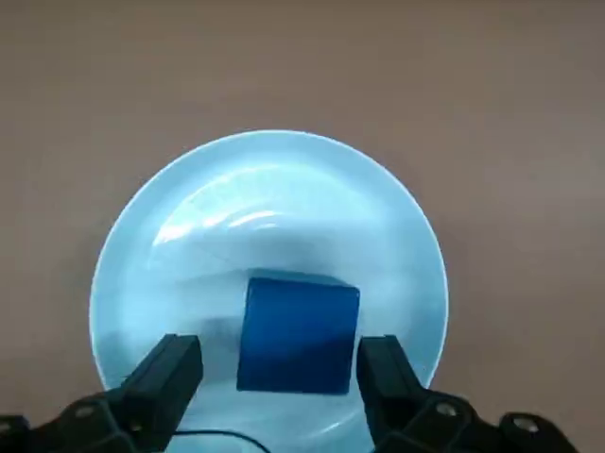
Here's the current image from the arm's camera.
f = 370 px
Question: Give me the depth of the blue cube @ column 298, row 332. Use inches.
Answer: about 6.3 inches

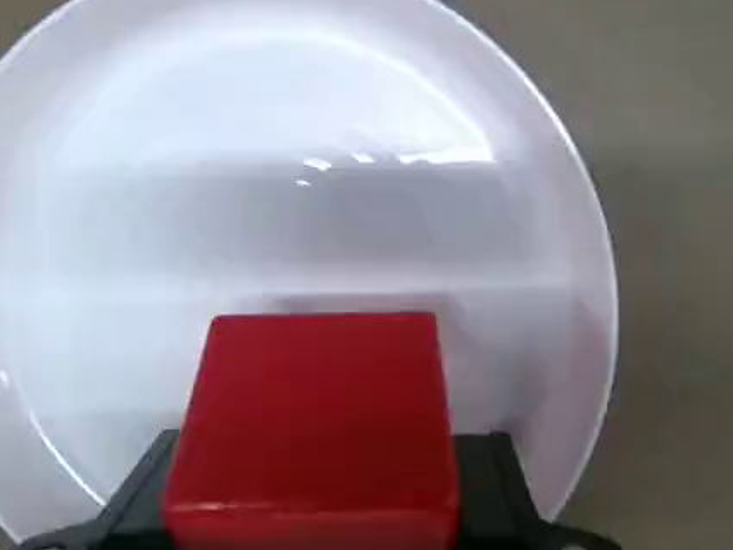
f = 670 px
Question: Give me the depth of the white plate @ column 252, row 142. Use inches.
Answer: about 7.1 inches

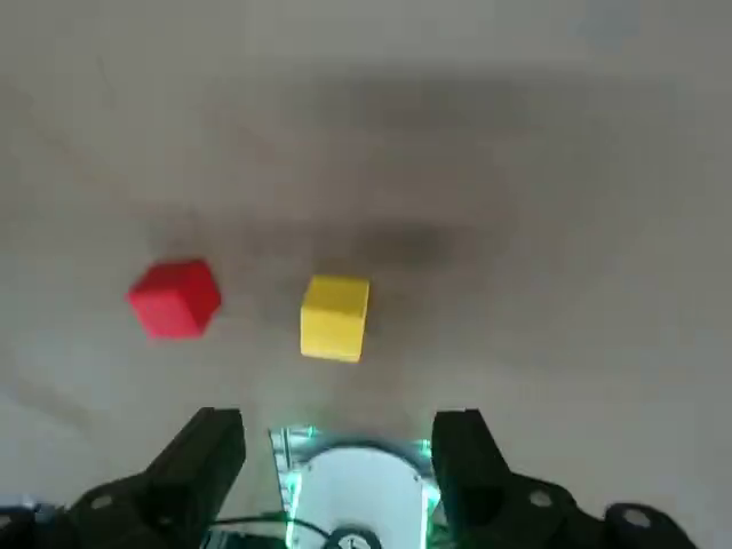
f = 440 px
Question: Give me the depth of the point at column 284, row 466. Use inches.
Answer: about 21.7 inches

